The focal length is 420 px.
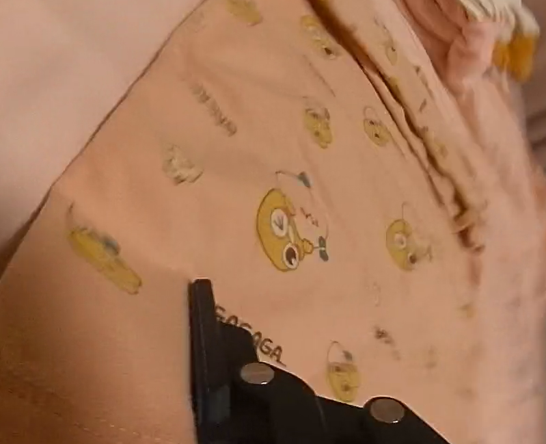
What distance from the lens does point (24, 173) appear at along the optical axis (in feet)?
0.310

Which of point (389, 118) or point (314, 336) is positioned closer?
point (314, 336)

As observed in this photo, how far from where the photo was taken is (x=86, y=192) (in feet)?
0.344

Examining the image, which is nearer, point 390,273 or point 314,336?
point 314,336

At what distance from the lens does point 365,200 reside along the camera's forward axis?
0.227m

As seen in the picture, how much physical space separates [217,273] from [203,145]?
0.046 metres

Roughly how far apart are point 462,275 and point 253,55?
10.74 inches

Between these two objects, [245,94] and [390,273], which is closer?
[245,94]

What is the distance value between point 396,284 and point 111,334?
0.610 ft

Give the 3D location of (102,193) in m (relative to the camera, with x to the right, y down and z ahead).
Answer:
(-0.047, -0.007, 0.108)

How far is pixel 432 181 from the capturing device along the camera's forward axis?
337mm

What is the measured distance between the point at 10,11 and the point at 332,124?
0.169 metres

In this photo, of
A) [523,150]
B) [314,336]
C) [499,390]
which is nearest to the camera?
[314,336]

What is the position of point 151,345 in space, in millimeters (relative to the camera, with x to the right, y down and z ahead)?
(-25, 27, 85)

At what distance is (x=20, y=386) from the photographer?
60mm

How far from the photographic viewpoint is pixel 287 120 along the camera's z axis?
0.625ft

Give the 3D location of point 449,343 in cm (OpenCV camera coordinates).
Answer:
(13.6, 9.2, 28.9)

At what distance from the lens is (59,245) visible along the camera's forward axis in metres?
0.090

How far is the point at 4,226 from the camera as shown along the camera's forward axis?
0.288 ft

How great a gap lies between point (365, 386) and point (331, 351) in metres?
0.033

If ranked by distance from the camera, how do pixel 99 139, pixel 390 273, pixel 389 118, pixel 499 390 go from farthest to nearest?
pixel 499 390 → pixel 389 118 → pixel 390 273 → pixel 99 139

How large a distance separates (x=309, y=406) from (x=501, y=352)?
19.28 inches

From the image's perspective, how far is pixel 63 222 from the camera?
0.095m
